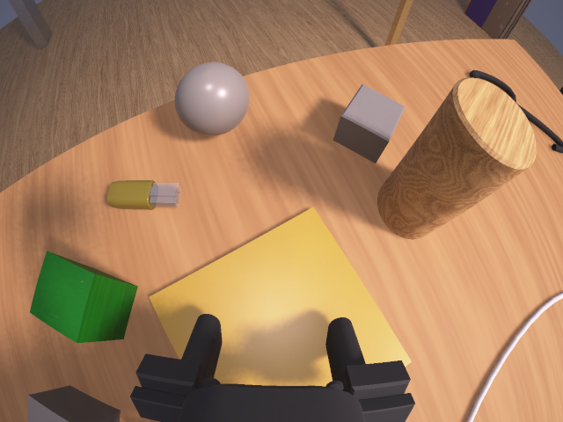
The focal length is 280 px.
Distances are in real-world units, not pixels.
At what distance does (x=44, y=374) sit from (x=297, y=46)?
179.1 centimetres

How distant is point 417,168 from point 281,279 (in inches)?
3.14

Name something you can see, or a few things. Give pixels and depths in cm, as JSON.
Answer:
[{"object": "block", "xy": [82, 301], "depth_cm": 9.0}, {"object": "ball", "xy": [212, 98], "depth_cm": 13.0}, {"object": "tile", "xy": [279, 308], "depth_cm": 12.9}, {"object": "cylinder", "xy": [457, 159], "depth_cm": 8.1}, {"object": "plug", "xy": [143, 194], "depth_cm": 13.8}]

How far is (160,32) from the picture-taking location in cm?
157.4

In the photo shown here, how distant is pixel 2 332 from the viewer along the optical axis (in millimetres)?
113

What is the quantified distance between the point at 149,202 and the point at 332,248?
9.8 cm

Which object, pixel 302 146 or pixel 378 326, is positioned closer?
pixel 378 326

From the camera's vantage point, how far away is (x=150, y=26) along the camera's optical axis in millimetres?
1611

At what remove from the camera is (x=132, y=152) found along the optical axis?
161mm

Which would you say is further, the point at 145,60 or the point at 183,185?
the point at 145,60

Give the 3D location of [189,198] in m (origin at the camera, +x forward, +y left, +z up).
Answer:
(0.151, 0.051, 0.007)

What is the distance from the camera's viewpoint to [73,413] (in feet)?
0.271

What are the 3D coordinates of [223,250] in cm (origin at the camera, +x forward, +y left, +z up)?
(14.1, 3.0, -2.0)

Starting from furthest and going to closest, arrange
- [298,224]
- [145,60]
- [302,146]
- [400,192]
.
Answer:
[145,60], [302,146], [298,224], [400,192]

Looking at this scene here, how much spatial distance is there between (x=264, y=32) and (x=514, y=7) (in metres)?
2.191

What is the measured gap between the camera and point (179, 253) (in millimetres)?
140

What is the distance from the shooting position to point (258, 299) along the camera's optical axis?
13.0cm

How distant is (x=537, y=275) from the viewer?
138 millimetres
